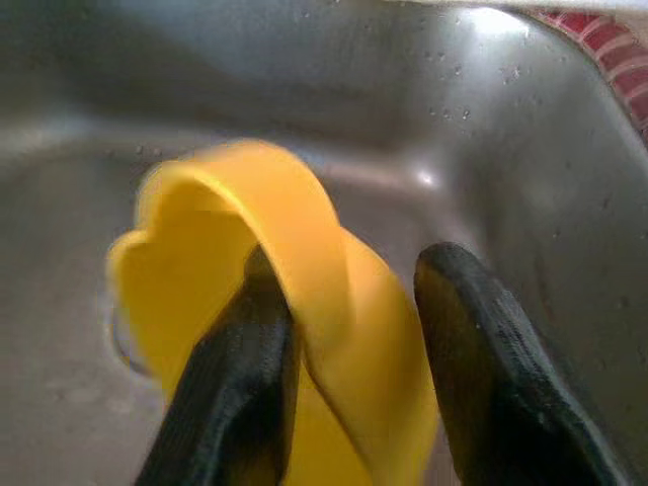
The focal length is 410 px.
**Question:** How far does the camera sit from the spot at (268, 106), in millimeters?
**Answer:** 285 mm

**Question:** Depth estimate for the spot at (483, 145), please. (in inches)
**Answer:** 10.1 in

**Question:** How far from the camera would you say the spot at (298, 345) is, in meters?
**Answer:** 0.071 m

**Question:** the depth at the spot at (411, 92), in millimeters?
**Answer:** 263 mm

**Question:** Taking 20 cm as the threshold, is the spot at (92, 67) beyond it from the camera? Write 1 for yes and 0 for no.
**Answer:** 1

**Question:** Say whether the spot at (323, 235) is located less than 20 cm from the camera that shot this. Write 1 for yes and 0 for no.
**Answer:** 1

